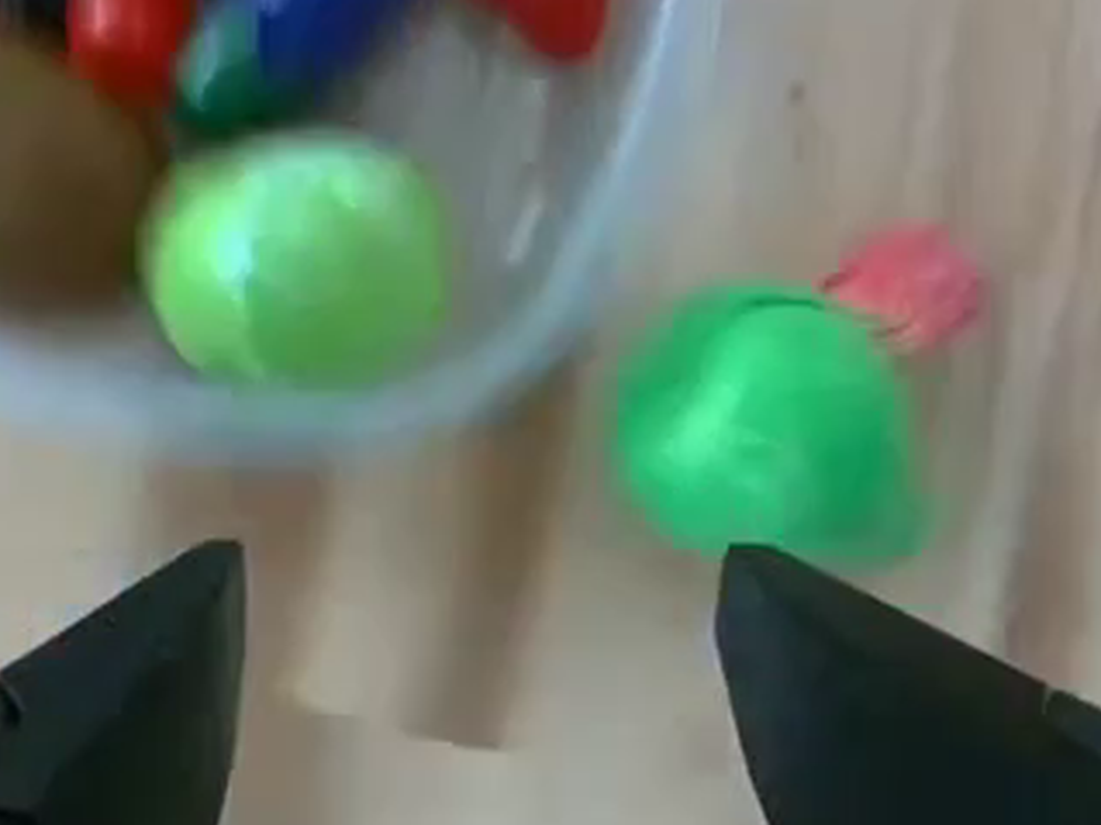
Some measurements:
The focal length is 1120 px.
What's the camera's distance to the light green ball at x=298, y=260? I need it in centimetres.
18.5 cm, roughly.
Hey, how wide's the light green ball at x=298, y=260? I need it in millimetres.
The light green ball at x=298, y=260: about 54 mm.
